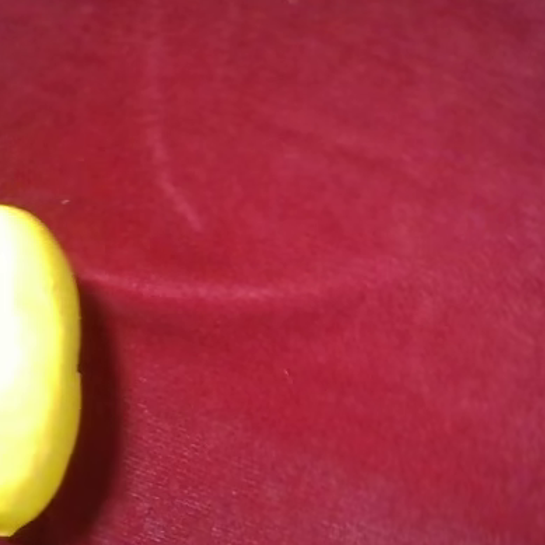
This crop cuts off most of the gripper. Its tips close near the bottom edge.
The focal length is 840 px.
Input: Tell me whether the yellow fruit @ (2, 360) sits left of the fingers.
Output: yes
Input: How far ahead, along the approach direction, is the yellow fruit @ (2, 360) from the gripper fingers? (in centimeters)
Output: 17.1 cm
